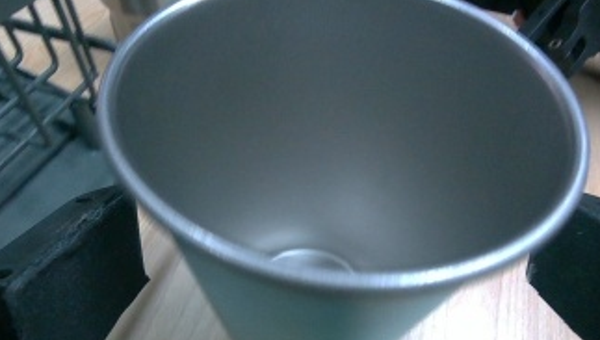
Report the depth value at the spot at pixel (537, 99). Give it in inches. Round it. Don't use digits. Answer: three inches
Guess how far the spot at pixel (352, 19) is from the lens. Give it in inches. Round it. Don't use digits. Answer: four inches
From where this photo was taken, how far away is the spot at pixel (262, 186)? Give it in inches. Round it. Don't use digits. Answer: five inches
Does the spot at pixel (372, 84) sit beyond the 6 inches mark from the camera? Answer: no
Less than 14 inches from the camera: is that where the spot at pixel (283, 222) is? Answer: yes
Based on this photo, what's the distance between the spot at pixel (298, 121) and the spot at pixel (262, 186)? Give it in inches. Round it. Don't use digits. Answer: one inch
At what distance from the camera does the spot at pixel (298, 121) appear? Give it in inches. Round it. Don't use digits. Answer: five inches
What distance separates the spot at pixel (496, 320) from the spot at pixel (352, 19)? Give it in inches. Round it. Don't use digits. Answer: five inches
